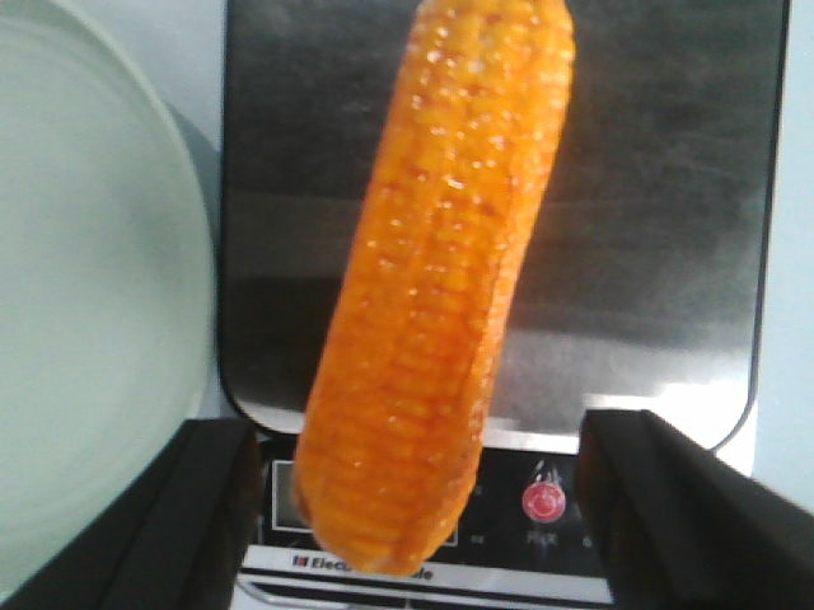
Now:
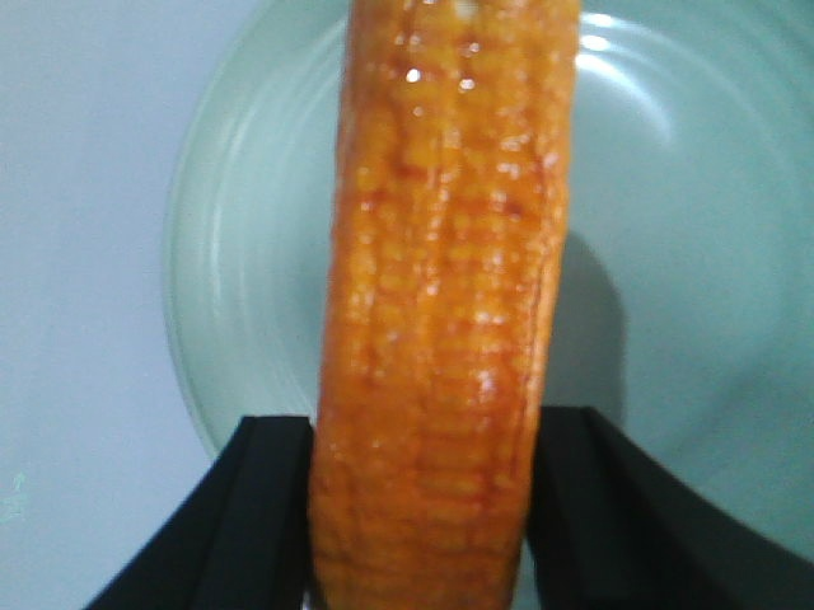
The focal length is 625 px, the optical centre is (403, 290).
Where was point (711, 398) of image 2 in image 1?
[134, 370]
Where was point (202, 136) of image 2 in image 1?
out of view
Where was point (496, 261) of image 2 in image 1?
moved
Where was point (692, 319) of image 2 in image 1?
[112, 316]
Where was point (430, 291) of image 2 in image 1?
moved
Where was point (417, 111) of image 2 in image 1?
moved
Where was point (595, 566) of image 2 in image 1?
on the gripper
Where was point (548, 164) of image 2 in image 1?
moved
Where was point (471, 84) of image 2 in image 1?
moved
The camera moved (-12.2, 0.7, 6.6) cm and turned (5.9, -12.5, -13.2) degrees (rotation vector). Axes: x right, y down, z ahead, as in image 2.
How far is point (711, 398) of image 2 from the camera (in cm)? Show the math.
Match in image 1: (134, 370)
Lens distortion: small
Corrected for the turn = (134, 370) rotated by (-5.9, 12.5, 13.2) degrees = (263, 383)
Shift in x = 263 - 711 = -448 px
Pixels from centre = 263 - 403 = -140 px
Depth = (focal length * move right - pixels from centre * move ahead) / shift = (625 * (-12.2) - (-140) * 6.6) / (-448) = (-7625 - (-924)) / (-448) = -6701 / (-448) = 15.0 cm
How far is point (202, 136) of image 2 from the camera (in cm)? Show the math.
Match in image 1: out of view, so can't triangulate
Depth by eye ≈ 19.0 cm
